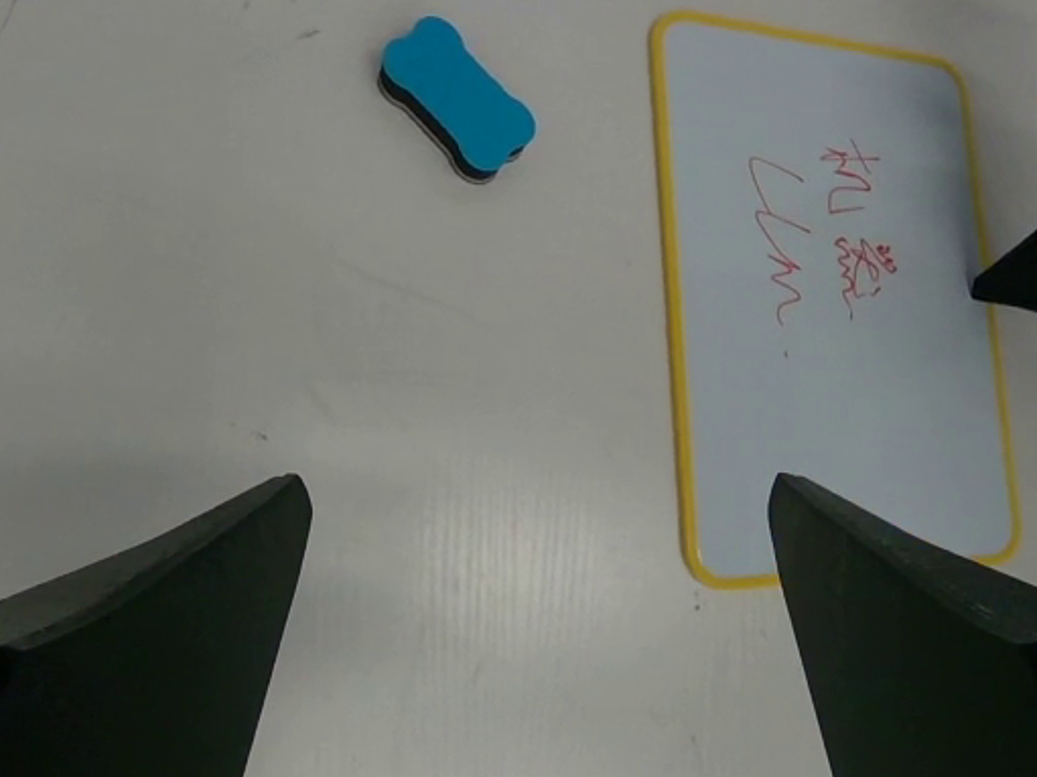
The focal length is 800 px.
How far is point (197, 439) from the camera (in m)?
0.317
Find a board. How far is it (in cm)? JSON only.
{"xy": [835, 351], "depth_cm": 42.0}
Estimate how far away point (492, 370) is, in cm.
35.9
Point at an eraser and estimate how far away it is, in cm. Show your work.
Position in the image: (433, 78)
Edge pixels: (399, 39), (508, 159)
Apparent size = sqrt((508 - 399)^2 + (159 - 39)^2) = 162 px
Physical size: about 7.1 cm
Distance from the camera = focal length * physical size / apparent size = 800 * 7.1 / 162 = 35.1 cm
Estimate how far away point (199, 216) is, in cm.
32.8
